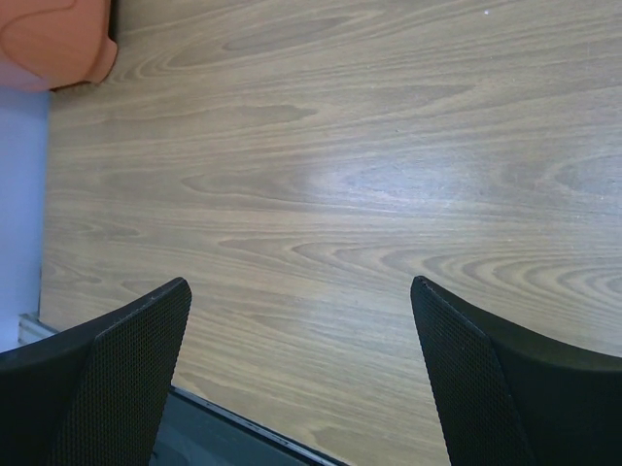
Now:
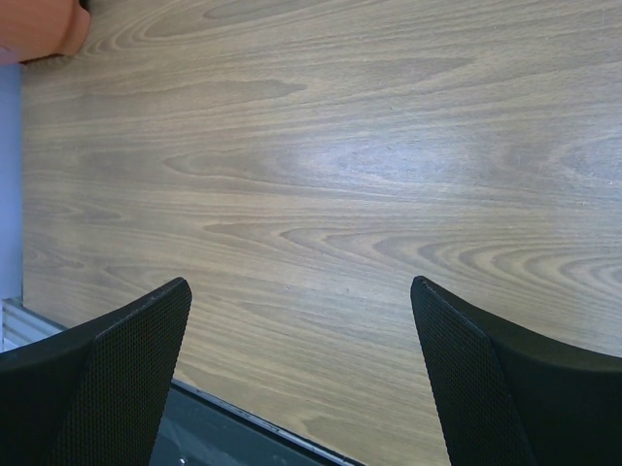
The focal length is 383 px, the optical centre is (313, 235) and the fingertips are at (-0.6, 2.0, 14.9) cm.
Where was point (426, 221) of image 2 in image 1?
[431, 235]
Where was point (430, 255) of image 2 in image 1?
[434, 268]
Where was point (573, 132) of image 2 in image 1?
[566, 152]
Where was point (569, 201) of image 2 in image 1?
[564, 215]
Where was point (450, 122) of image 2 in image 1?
[452, 143]
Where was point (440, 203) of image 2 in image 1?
[444, 218]
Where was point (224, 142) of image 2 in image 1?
[239, 162]
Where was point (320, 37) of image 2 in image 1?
[330, 66]
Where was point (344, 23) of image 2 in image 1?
[353, 54]
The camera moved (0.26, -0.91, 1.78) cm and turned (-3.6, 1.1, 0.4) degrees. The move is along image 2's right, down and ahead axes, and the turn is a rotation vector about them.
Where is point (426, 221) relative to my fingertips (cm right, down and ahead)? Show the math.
Match in image 1: (431, 235)
Lens distortion: small
With the camera's turn undone = (431, 235) rotated by (3.6, -1.1, -0.4) degrees = (423, 210)
Parallax in y = 210 - 221 = -11 px
Pixels from centre = 210 - 235 = -25 px
Depth = (focal length * move down - pixels from centre * move ahead) / parallax = (383 * (-0.91) - (-25) * 1.78) / (-11) = (-348.53 - (-44.5)) / (-11) = -304.03 / (-11) = 27.6 cm
Right of the camera = (x - centre x) * depth / focal length = (426 - 313) * 27.6 / 383 = 8.1 cm
Down from the camera = (y - centre y) * depth / focal length = (221 - 235) * 27.6 / 383 = -1.0 cm
From the fingertips = (right, down, depth) - fingertips = (8.1, -1.0, 27.6) - (-0.6, 2.0, 14.9) = (8.7, -3.0, 12.7) cm
Would the fingertips close on that exact spot? no
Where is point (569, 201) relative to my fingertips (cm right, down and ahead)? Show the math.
Match in image 1: (564, 215)
Lens distortion: small
With the camera's turn undone = (564, 215) rotated by (3.6, -1.1, -0.4) degrees = (555, 189)
Parallax in x = 555 - 569 = -14 px
Pixels from centre = 555 - 313 = 242 px
Depth = (focal length * move right - pixels from centre * move ahead) / parallax = (383 * 0.26 - 242 * 1.78) / (-14) = (99.58 - 430.76) / (-14) = -331.18 / (-14) = 23.7 cm
Right of the camera: about 16.1 cm
Down from the camera: about -2.1 cm
From the fingertips = (right, down, depth) - fingertips = (16.1, -2.1, 23.7) - (-0.6, 2.0, 14.9) = (16.7, -4.1, 8.8) cm
Would the fingertips close on that exact spot? no
